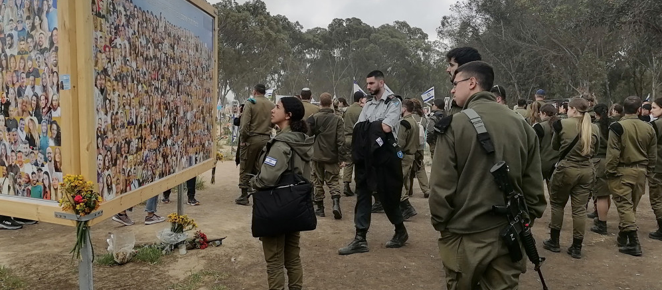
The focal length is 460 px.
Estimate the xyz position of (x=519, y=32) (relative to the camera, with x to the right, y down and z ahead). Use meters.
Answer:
(13.99, -8.29, 32.91)

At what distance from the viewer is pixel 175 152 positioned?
4.72 m

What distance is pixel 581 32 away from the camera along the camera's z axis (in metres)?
26.2

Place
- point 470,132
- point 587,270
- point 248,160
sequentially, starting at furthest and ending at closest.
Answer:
point 248,160
point 587,270
point 470,132

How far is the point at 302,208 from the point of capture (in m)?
3.49

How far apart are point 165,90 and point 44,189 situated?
4.72 ft

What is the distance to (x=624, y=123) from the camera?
5553mm

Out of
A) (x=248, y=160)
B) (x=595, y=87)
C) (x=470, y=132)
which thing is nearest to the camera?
(x=470, y=132)

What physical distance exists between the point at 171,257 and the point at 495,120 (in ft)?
13.0

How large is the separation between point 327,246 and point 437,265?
1397 millimetres

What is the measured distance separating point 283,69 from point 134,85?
49540mm

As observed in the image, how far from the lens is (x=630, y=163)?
5512 millimetres

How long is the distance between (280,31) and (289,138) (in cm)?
3890

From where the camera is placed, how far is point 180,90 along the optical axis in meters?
4.79

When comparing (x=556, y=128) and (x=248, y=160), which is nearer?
(x=556, y=128)

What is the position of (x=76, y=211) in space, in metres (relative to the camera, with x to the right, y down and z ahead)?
(-1.68, 0.44, 3.12)

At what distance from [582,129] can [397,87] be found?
1978 inches

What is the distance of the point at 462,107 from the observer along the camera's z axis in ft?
9.77

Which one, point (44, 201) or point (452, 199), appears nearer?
point (452, 199)

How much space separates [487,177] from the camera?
2635 mm

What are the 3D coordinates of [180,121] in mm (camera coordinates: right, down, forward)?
(-1561, -248, 4829)

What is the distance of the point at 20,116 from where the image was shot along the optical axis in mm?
3245

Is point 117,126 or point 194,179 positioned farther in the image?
point 194,179
